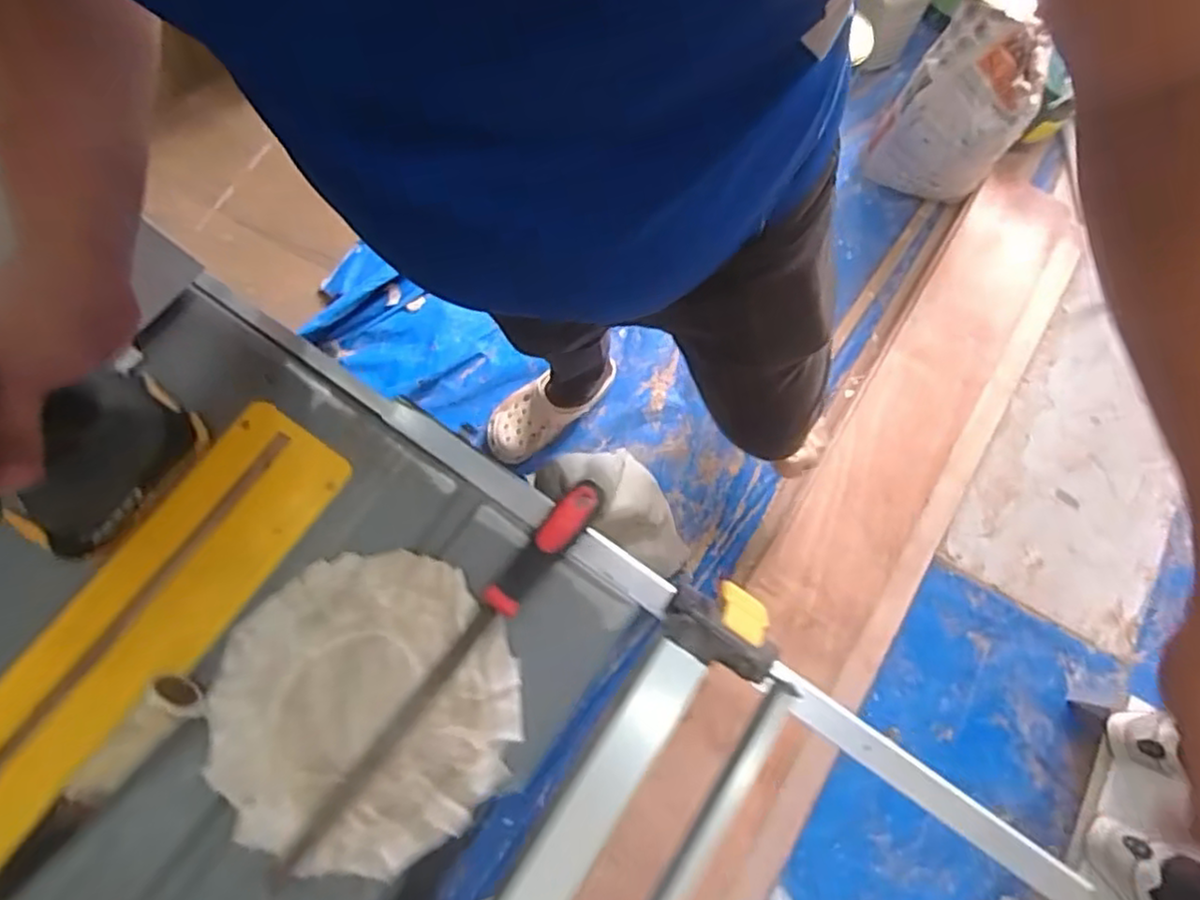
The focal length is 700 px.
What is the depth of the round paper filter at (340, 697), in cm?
46.0
